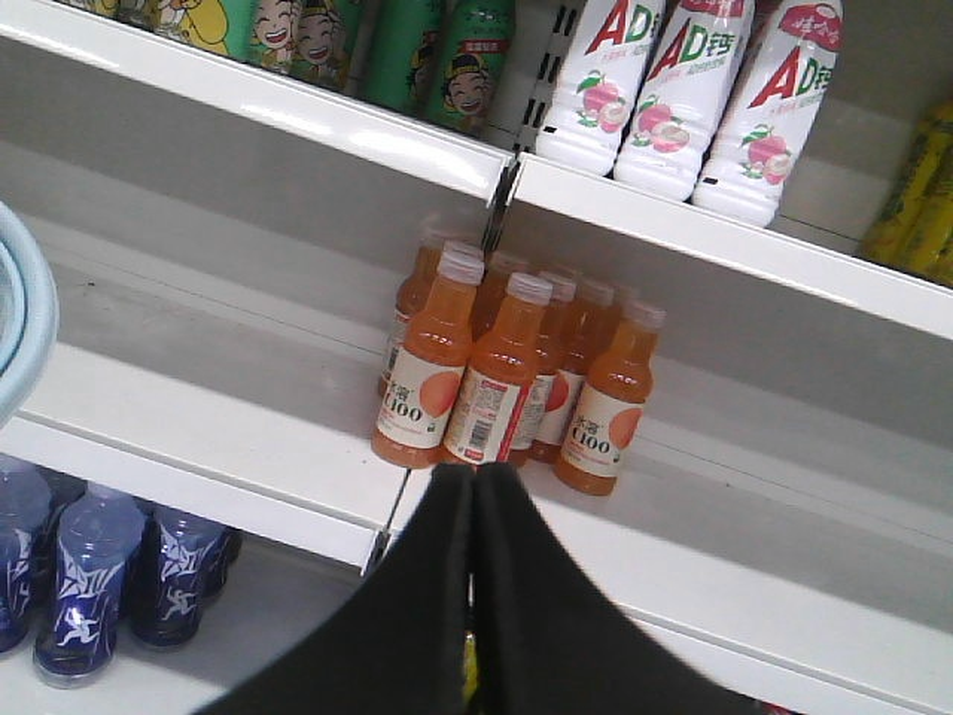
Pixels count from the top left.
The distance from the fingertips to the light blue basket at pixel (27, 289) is 20.2 centimeters.
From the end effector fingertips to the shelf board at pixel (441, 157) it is 39.1 centimeters.
